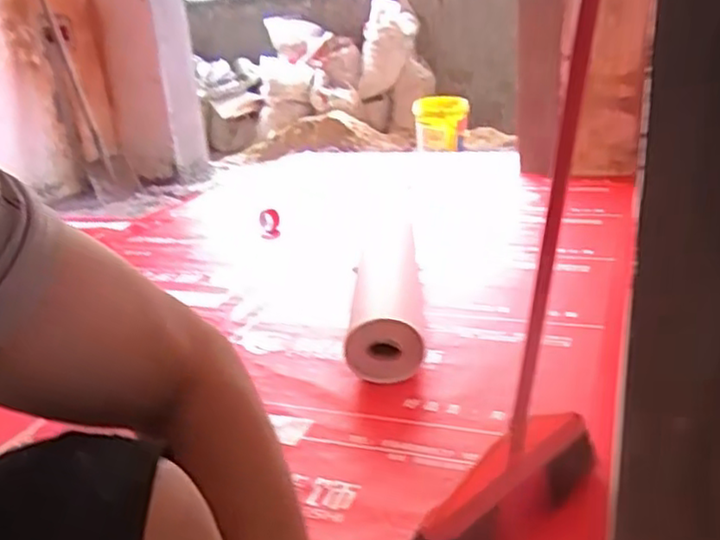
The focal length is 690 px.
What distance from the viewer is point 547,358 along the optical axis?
1.48 meters

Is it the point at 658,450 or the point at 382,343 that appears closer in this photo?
the point at 658,450

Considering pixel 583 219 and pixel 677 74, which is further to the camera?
pixel 583 219

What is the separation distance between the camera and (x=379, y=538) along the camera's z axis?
3.180 ft

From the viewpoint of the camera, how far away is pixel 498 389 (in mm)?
1325

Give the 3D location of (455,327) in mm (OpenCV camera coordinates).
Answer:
(233, 139, 1648)

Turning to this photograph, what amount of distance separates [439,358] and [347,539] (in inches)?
22.56

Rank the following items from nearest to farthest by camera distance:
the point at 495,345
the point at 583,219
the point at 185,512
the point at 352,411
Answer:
the point at 185,512 → the point at 352,411 → the point at 495,345 → the point at 583,219

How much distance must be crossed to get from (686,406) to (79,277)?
0.45 meters

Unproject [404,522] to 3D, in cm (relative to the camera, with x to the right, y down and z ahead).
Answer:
(6.6, 37.4, 99.8)

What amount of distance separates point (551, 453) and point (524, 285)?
3.211ft

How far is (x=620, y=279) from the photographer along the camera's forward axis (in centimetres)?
181.4

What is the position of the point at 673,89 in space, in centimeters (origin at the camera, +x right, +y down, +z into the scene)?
(22.9, -13.2, 49.9)

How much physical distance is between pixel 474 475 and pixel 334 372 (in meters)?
0.64

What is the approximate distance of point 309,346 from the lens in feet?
5.38

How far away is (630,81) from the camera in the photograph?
8.118ft

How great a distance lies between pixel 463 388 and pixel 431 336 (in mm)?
225

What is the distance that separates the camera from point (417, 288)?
1845 millimetres

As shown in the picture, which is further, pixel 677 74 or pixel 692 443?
pixel 692 443

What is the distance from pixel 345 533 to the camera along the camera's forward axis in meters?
0.99

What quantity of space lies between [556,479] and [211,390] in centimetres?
81.5

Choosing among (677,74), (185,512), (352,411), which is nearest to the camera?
(185,512)

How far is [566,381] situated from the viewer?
1.45 meters
